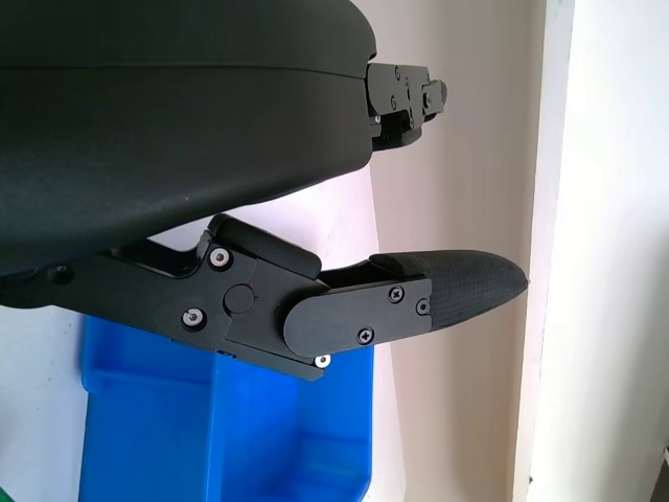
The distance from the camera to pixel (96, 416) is 19.4 cm.
